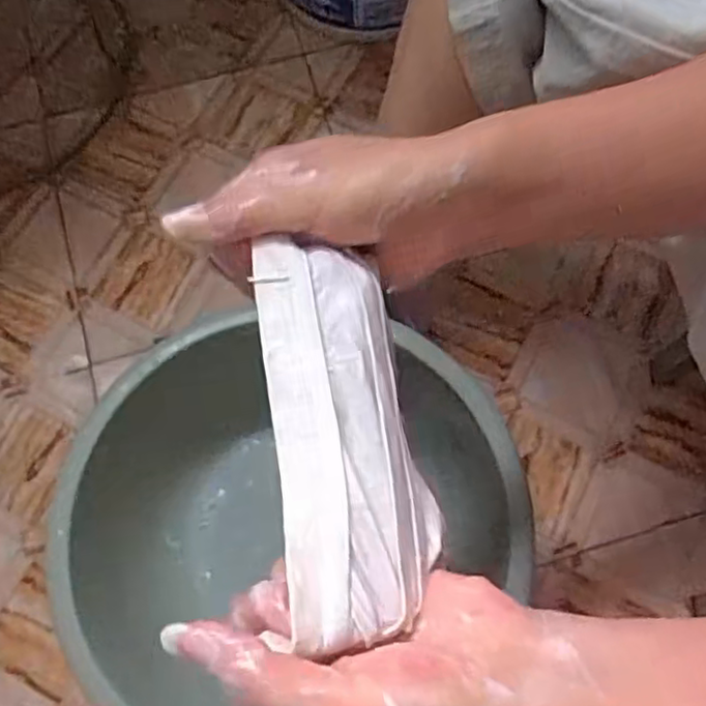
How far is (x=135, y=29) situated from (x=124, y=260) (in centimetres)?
29.9

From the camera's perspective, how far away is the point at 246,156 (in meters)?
0.764

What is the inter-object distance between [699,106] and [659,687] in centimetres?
25.0

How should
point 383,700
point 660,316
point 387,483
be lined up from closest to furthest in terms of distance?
1. point 383,700
2. point 387,483
3. point 660,316

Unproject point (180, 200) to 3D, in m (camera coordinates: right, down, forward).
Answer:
(-0.189, -0.167, 0.755)

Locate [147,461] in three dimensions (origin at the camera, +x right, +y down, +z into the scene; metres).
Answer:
(-0.181, 0.095, 0.607)

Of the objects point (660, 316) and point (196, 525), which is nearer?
point (196, 525)

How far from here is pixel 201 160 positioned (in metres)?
0.752

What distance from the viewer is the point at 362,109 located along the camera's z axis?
30.66 inches

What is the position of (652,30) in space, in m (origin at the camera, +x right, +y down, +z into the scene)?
(0.158, -0.170, 0.363)

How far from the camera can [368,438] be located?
0.272 m

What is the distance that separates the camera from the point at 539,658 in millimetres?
235

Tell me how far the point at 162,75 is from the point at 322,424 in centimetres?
65.6

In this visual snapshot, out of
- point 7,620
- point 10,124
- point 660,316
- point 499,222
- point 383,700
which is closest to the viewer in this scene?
point 383,700

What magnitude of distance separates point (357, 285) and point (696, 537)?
483 mm

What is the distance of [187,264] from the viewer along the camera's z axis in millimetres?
717

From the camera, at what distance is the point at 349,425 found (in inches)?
10.69

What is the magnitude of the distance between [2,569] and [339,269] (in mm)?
498

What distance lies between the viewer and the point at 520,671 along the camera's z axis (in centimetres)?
22.9

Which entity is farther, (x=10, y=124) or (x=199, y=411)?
(x=10, y=124)

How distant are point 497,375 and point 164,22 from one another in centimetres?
56.8

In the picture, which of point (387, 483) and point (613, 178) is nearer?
point (387, 483)

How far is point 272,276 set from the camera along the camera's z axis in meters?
0.284
